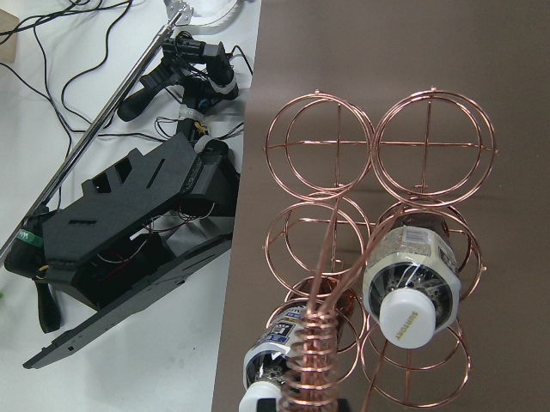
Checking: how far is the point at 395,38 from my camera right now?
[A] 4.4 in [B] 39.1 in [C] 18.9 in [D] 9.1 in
C
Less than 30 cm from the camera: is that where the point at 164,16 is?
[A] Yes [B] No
B
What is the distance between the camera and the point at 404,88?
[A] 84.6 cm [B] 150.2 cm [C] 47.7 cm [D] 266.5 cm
C
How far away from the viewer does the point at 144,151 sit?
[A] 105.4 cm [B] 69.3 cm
B
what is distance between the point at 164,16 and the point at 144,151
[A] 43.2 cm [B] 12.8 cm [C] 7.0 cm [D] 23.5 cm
D
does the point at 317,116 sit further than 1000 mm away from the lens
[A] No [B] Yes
A
